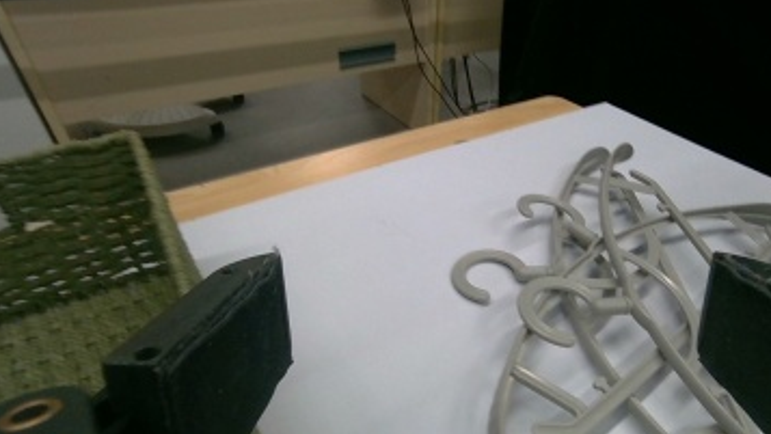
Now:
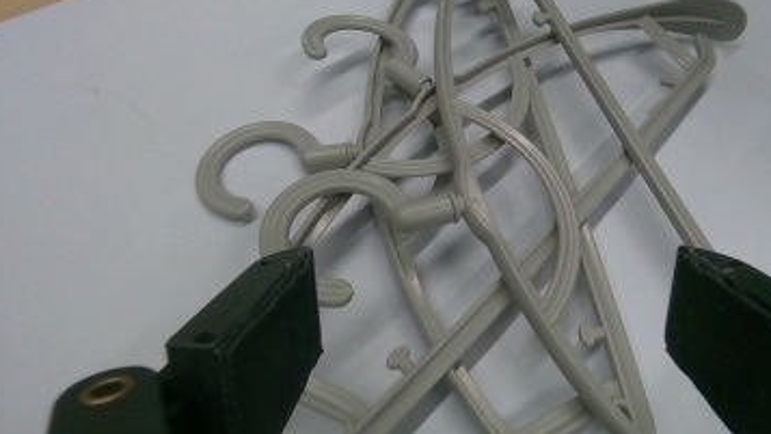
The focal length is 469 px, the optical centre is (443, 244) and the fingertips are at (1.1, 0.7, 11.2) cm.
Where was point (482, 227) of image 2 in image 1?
[645, 317]
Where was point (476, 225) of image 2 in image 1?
[640, 316]
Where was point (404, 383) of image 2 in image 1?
[606, 396]
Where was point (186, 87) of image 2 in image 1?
[436, 225]
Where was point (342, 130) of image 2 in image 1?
[535, 260]
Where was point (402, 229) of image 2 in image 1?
[595, 314]
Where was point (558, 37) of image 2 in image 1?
[674, 218]
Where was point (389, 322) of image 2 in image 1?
[580, 371]
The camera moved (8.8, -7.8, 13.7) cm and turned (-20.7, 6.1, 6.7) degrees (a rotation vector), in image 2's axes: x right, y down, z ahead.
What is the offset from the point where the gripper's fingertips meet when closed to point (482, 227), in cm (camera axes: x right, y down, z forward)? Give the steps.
Same point in image 1: (645, 317)
Lens distortion: small
Corrected for the turn = (645, 317) rotated by (20.7, -6.1, -6.7) degrees = (588, 125)
Disparity in x = 588 − 482 = 106 px
Pixels from centre = 588 − 443 = 145 px
Depth = (focal length × move right − pixels from centre × move ahead) ÷ disparity = (469 × 8.8 − 145 × 13.7) ÷ 106 = (4127.2 − 1986.5) ÷ 106 = 2140.7 ÷ 106 = 20.2 cm
Right of the camera = (x − centre x) × depth ÷ focal length = (482 − 443) × 20.2 ÷ 469 = 1.7 cm
Down from the camera = (y − centre y) × depth ÷ focal length = (227 − 244) × 20.2 ÷ 469 = -0.7 cm
From the fingertips = (right, down, depth) − fingertips = (1.7, -0.7, 20.2) − (1.1, 0.7, 11.2) = (0.6, -1.4, 9.0) cm
Between the fingers? no
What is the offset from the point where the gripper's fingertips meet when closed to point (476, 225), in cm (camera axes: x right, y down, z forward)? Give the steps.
Same point in image 1: (640, 316)
Lens distortion: small
Corrected for the turn = (640, 316) rotated by (20.7, -6.1, -6.7) degrees = (583, 125)
Disparity in x = 583 − 476 = 107 px
Pixels from centre = 583 − 443 = 140 px
Depth = (focal length × move right − pixels from centre × move ahead) ÷ disparity = (469 × 8.8 − 140 × 13.7) ÷ 107 = (4127.2 − 1918) ÷ 107 = 2209.2 ÷ 107 = 20.6 cm
Right of the camera = (x − centre x) × depth ÷ focal length = (476 − 443) × 20.6 ÷ 469 = 1.4 cm
Down from the camera = (y − centre y) × depth ÷ focal length = (225 − 244) × 20.6 ÷ 469 = -0.8 cm
From the fingertips = (right, down, depth) − fingertips = (1.4, -0.8, 20.6) − (1.1, 0.7, 11.2) = (0.3, -1.5, 9.4) cm
Between the fingers? no
